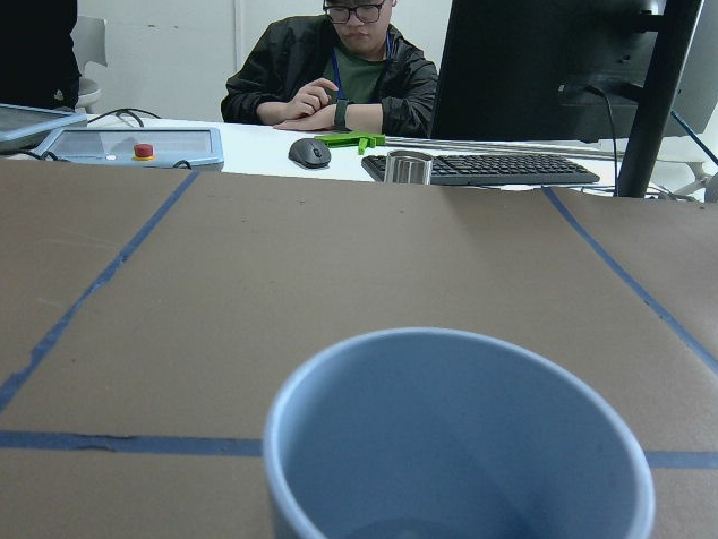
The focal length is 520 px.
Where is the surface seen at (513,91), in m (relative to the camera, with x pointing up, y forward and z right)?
(0.225, 0.658, 0.194)

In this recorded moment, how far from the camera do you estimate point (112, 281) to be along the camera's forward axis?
14.40 inches

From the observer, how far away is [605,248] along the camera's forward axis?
18.87 inches

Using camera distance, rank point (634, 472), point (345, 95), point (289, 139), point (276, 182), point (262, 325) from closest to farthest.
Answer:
1. point (634, 472)
2. point (262, 325)
3. point (276, 182)
4. point (289, 139)
5. point (345, 95)

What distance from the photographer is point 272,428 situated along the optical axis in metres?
0.144

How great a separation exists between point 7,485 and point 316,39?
50.68 inches

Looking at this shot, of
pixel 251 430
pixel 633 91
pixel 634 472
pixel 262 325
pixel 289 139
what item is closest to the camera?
pixel 634 472

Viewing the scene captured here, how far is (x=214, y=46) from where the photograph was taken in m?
2.268

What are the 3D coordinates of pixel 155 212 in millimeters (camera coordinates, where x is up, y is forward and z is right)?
(52, 479, -186)

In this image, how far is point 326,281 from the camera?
1.274 feet

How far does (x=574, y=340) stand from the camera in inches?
13.48

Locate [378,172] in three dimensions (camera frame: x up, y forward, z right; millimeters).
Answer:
(172, 926, 35)

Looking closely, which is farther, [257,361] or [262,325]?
[262,325]

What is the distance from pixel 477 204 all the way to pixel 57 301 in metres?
0.400

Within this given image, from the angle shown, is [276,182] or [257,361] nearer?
[257,361]

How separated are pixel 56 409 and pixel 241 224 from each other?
0.244 m

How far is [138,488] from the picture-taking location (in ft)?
0.717

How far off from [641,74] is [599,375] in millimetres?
575

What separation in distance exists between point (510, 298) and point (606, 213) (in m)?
0.248

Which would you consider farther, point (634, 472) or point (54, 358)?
point (54, 358)

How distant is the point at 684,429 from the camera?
0.275 m

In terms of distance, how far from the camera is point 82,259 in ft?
1.283

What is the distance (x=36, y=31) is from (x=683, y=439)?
1703mm
